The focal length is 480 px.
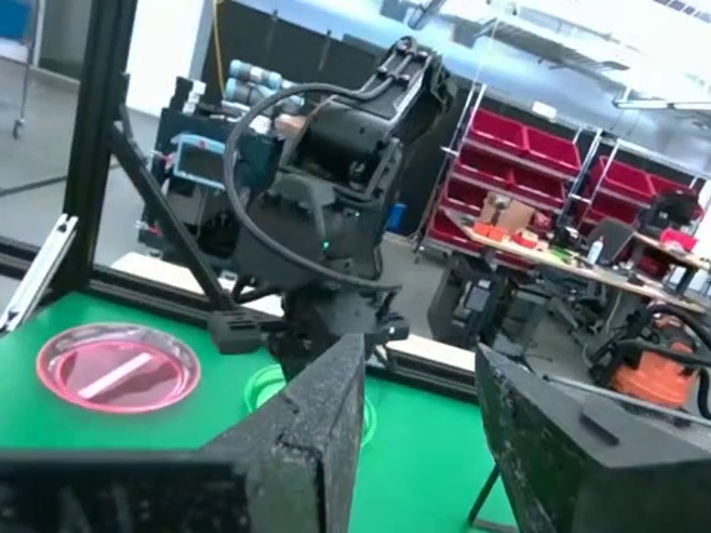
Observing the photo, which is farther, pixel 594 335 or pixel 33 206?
pixel 594 335

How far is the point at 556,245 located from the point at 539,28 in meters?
2.20

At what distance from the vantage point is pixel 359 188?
0.35 metres

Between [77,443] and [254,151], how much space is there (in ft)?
7.26

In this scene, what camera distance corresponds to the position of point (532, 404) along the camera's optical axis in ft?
0.24

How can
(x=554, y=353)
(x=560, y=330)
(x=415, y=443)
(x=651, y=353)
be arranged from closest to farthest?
1. (x=415, y=443)
2. (x=651, y=353)
3. (x=554, y=353)
4. (x=560, y=330)

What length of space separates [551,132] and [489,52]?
1.05 metres

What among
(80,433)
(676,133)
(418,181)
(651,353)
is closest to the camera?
(80,433)

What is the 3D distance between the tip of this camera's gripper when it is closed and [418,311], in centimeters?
284.0

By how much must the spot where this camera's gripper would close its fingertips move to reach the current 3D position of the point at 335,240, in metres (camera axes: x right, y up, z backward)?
(-0.027, 0.037, -0.235)

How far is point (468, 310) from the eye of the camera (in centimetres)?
264.5

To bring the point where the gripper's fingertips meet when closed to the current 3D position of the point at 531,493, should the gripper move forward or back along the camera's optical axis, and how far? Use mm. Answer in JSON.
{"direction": "back", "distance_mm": 34}

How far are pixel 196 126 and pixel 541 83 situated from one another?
337.6cm

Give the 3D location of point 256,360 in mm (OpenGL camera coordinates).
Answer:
(-123, -118, -605)

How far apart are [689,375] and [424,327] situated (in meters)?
1.50

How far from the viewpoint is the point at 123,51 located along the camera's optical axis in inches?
21.27

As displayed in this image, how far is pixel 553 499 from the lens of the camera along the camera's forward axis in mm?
67

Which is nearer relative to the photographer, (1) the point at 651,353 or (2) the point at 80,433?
(2) the point at 80,433

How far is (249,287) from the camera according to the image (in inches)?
15.21

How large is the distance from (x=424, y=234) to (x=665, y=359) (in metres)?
1.92

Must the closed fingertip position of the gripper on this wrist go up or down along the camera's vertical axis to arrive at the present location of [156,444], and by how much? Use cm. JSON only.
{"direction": "down", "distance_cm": 14.1}

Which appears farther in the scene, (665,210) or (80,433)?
(665,210)

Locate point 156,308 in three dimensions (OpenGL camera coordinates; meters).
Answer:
(-0.259, -0.055, -0.629)

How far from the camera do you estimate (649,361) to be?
2.61 meters

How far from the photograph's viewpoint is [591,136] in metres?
3.94

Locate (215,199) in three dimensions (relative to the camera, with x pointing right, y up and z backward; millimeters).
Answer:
(-775, 374, -2680)

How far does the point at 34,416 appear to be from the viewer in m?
0.42
